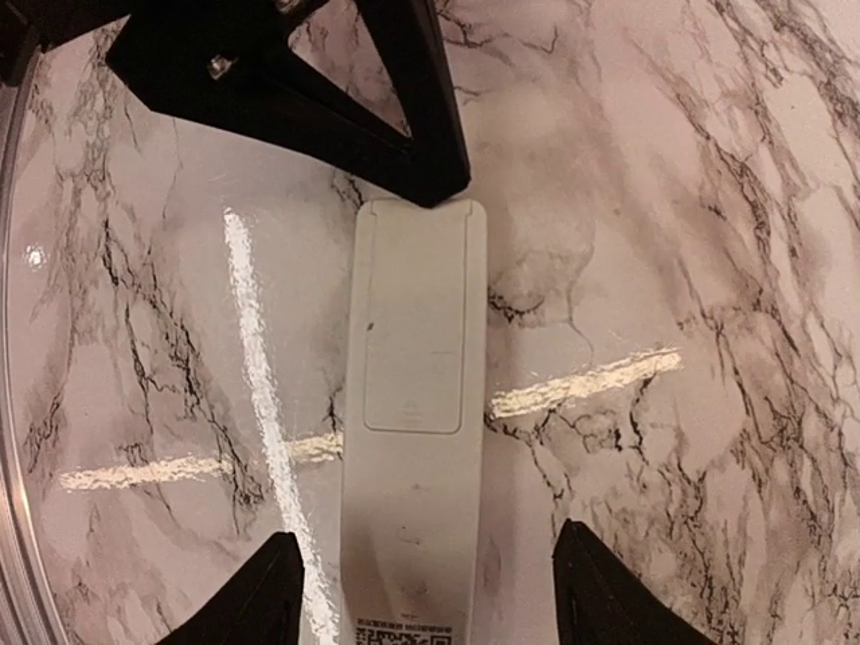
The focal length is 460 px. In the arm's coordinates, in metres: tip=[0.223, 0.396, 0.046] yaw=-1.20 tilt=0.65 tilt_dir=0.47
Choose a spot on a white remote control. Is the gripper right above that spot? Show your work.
White remote control: at (413, 433)
Where the gripper would land: (433, 535)
Offset right in the image ~ -0.005 m
Offset up in the image ~ 0.027 m
Image right, in the arm's axes = (cos(yaw), sin(yaw)) = (cos(-1.20), sin(-1.20)) = (0.362, -0.932)
Image up, in the arm's axes = (-sin(yaw), cos(yaw)) = (0.932, 0.362)
Move = offset right * image right + offset up * image up = -0.005 * (0.362, -0.932) + 0.027 * (0.932, 0.362) = (0.023, 0.014) m
New position = tip + move = (0.223, 0.396) + (0.023, 0.014) = (0.246, 0.410) m
Distance to move = sqrt(0.023**2 + 0.014**2) = 0.027 m
Lined up (within 0.02 m)? 0.027 >= 0.02, so no
